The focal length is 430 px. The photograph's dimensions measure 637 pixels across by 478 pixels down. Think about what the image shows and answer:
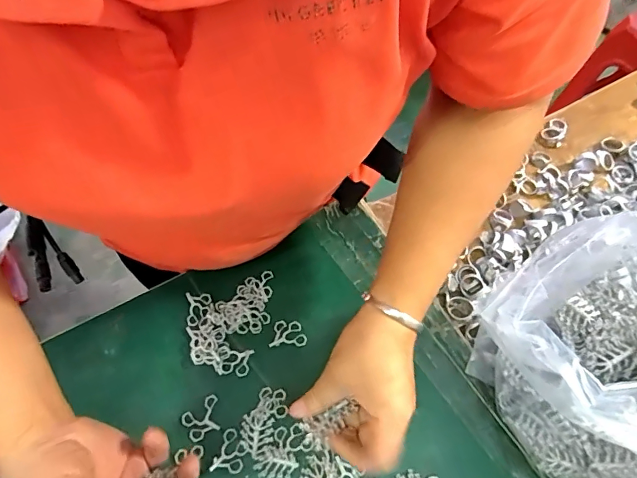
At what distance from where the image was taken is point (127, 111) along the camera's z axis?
20.2 cm

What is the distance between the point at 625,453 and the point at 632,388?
6.9 centimetres

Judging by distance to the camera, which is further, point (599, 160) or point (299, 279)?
point (599, 160)

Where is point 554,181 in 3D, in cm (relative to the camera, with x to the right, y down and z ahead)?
(28.2, -6.8, 51.8)

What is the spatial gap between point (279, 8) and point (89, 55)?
0.269 feet

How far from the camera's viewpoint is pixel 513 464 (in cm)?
37.0

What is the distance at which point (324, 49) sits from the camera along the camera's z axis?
0.181 m

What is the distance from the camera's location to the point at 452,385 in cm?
40.1

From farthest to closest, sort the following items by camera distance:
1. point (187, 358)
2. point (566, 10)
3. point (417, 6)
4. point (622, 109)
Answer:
point (622, 109)
point (187, 358)
point (566, 10)
point (417, 6)

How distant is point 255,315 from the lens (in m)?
0.430

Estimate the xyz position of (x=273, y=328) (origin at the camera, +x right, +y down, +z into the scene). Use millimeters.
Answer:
(-44, 88, 429)

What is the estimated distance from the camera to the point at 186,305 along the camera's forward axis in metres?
0.442

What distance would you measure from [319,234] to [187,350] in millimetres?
182

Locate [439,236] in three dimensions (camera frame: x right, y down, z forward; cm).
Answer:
(8.6, -0.2, 30.9)

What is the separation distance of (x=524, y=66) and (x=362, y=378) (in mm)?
214

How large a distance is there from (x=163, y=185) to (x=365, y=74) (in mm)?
119

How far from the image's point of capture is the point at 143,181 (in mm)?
228

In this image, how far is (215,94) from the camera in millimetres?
202

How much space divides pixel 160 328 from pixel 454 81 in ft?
1.150

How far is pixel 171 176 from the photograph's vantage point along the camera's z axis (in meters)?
0.229

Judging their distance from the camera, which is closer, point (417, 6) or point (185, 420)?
point (417, 6)

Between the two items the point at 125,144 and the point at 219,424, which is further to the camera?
the point at 219,424

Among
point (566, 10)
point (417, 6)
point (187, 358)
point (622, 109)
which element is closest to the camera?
point (417, 6)
